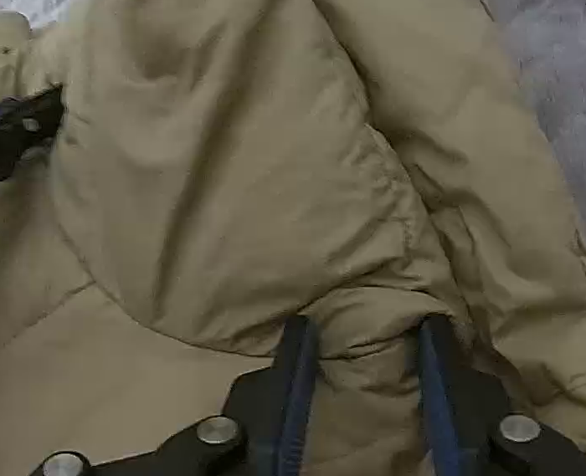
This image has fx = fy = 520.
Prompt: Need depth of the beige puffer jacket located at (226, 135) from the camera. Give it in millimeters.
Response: The beige puffer jacket located at (226, 135) sits about 128 mm away.

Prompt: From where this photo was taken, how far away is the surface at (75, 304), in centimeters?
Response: Depth: 15.0 cm.

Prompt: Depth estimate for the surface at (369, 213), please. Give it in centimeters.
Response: Around 11.7 cm.

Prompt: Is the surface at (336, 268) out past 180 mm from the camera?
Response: No.

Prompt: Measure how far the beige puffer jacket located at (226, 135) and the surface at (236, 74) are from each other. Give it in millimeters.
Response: Around 16 mm, point to point.

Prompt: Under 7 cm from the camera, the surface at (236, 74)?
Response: No.

